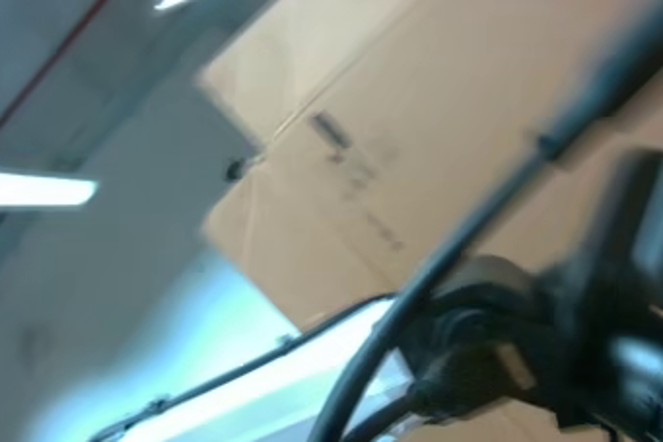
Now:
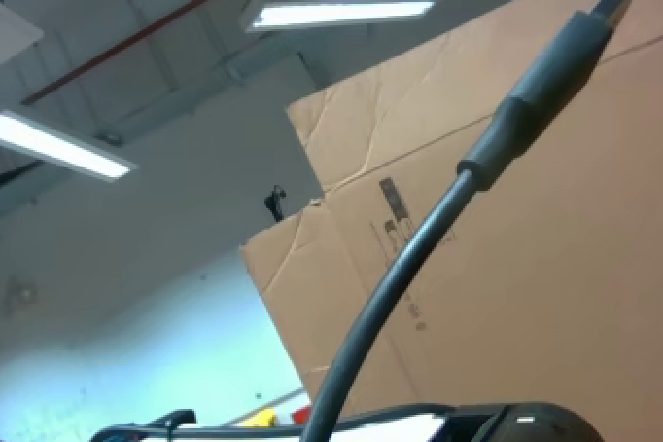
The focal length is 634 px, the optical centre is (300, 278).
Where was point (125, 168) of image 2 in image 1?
[88, 190]
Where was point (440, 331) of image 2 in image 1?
[419, 244]
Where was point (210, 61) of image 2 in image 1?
[133, 56]
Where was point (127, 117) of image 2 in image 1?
[73, 139]
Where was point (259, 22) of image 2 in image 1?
[161, 3]
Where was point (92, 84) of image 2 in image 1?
[28, 119]
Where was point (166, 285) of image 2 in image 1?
[168, 287]
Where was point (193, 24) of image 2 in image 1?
[104, 26]
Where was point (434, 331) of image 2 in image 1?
[413, 246]
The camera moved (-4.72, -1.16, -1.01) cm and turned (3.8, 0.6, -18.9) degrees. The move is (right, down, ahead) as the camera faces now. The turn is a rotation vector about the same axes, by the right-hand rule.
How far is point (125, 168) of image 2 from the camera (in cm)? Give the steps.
In image 1: (88, 190)
Lens distortion: small
Corrected for the turn = (88, 190) rotated by (-3.8, -0.6, 18.9) degrees = (116, 167)
Disparity in x = 116 - 125 = -9 px, too small to triangulate
Depth: about 381.8 cm
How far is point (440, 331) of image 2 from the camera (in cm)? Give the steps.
In image 1: (419, 244)
Lens distortion: small
Corrected for the turn = (419, 244) rotated by (-3.8, -0.6, 18.9) degrees = (410, 325)
Disparity in x = 410 - 440 = -30 px
Pixels from centre = 410 - 300 = 110 px
Depth = (focal length * move right - pixels from centre * move ahead) / disparity = (634 * (-4.72) - 110 * (-1.01)) / (-30) = (-2992.48 - (-111.1)) / (-30) = -2881.38 / (-30) = 96.0 cm
